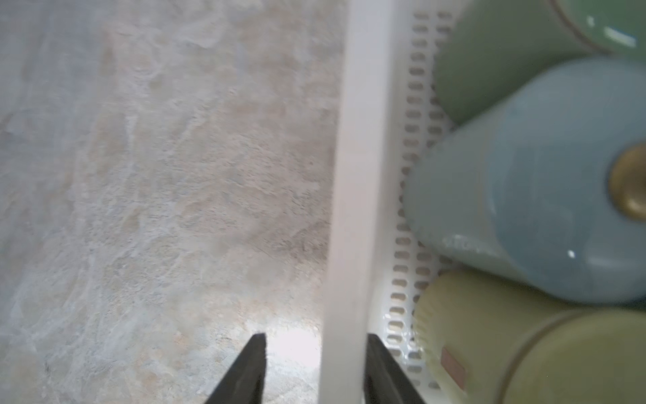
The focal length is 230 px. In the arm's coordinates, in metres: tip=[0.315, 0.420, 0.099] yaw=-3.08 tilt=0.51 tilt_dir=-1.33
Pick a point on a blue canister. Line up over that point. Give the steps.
Blue canister: at (537, 171)
Going straight down, the gripper lands at: (315, 341)
Error right in the image ≈ 0.078 m
Error up in the image ≈ 0.063 m
Image right, in the arm's axes = (cos(yaw), sin(yaw)) = (cos(-3.08), sin(-3.08)) = (-0.998, -0.062)
Image up, in the arm's axes = (-sin(yaw), cos(yaw)) = (0.062, -0.998)
Move = error right × image right + error up × image up = 0.078 × (-0.998, -0.062) + 0.063 × (0.062, -0.998) = (-0.074, -0.068) m
Target = tip + move = (0.315, 0.420) + (-0.074, -0.068) = (0.241, 0.352) m
Distance to move = √((-0.074)² + (-0.068)²) = 0.100 m
Lined up before moving (within 0.02 m)? 0.100 ≥ 0.02, so no
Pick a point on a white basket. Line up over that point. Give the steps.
White basket: at (378, 288)
Going straight down, the gripper lands at: (315, 341)
Error right in the image ≈ 0.034 m
Error up in the image ≈ 0.007 m
Image right, in the arm's axes = (cos(yaw), sin(yaw)) = (cos(-3.08), sin(-3.08)) = (-0.998, -0.062)
Image up, in the arm's axes = (-sin(yaw), cos(yaw)) = (0.062, -0.998)
Move = error right × image right + error up × image up = 0.034 × (-0.998, -0.062) + 0.007 × (0.062, -0.998) = (-0.033, -0.009) m
Target = tip + move = (0.315, 0.420) + (-0.033, -0.009) = (0.282, 0.411) m
Distance to move = √((-0.033)² + (-0.009)²) = 0.034 m
Lined up before moving (within 0.02 m)? 0.034 ≥ 0.02, so no
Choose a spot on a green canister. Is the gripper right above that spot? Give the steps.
Green canister: at (510, 38)
Going straight down, the gripper lands at: (315, 341)
Error right in the image ≈ 0.079 m
Error up in the image ≈ 0.117 m
Image right, in the arm's axes = (cos(yaw), sin(yaw)) = (cos(-3.08), sin(-3.08)) = (-0.998, -0.062)
Image up, in the arm's axes = (-sin(yaw), cos(yaw)) = (0.062, -0.998)
Move = error right × image right + error up × image up = 0.079 × (-0.998, -0.062) + 0.117 × (0.062, -0.998) = (-0.072, -0.122) m
Target = tip + move = (0.315, 0.420) + (-0.072, -0.122) = (0.243, 0.298) m
Distance to move = √((-0.072)² + (-0.122)²) = 0.142 m
Lined up (within 0.02 m)? 0.142 ≥ 0.02, so no
